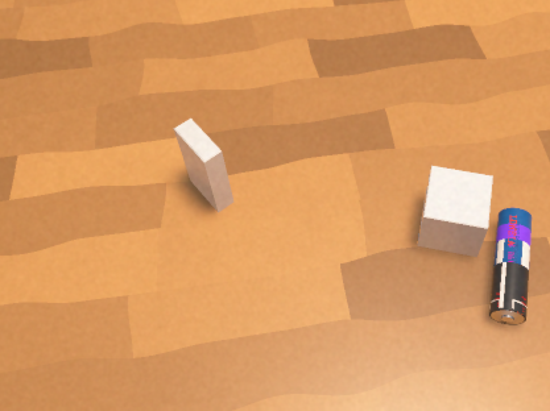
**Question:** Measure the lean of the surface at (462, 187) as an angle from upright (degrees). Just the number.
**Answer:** 90

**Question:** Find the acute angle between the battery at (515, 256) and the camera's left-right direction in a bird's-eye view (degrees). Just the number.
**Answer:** 75

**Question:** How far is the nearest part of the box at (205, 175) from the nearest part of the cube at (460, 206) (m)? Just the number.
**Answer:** 0.125

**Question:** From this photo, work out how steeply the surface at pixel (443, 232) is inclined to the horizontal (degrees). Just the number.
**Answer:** 90

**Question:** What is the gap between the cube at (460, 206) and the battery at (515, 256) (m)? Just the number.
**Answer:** 0.009

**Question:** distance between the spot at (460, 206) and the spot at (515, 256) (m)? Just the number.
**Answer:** 0.044

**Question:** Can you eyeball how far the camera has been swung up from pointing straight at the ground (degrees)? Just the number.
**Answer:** 31

